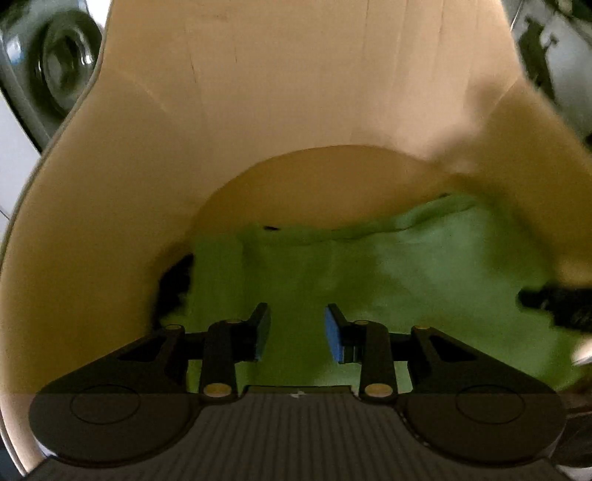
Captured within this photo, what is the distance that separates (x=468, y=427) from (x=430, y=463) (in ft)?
0.046

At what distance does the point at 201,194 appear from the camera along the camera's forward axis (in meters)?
0.311

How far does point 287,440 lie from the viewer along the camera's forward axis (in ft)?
0.151

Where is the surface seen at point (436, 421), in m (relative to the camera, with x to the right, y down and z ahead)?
(0.030, 0.038, 0.046)

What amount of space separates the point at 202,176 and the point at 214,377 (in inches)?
11.21

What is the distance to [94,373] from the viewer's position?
0.057 m

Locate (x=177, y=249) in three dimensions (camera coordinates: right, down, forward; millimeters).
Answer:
(-123, 1, 269)

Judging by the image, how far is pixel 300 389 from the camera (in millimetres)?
63

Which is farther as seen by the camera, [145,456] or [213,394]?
[213,394]

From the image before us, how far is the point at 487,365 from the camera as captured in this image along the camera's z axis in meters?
0.062

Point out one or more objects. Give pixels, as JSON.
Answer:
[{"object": "green ribbed knit sweater", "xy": [389, 289]}, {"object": "grey front-loading washing machine", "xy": [56, 67]}]

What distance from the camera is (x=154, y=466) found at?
3.4 centimetres

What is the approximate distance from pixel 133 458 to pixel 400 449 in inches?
2.03

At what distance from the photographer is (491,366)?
0.061 meters

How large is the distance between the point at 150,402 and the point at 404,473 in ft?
0.186

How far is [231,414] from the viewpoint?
0.173 ft
